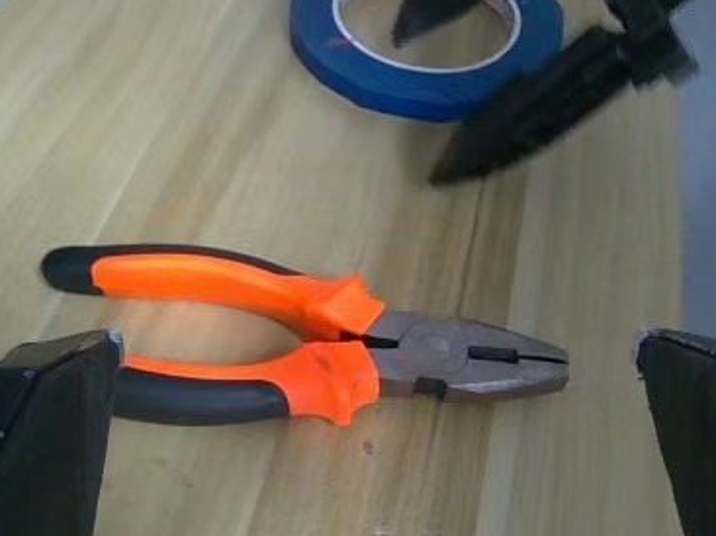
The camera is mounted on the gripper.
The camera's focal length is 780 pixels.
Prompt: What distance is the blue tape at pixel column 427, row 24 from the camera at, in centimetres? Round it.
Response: 32 cm

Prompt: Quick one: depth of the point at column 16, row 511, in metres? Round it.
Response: 0.07 m

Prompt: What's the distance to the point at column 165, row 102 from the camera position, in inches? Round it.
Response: 11 in

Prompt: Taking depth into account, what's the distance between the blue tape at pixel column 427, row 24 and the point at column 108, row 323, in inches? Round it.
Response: 7 in

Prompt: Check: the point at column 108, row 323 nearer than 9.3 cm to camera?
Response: no

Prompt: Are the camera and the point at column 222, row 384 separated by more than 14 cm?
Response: yes

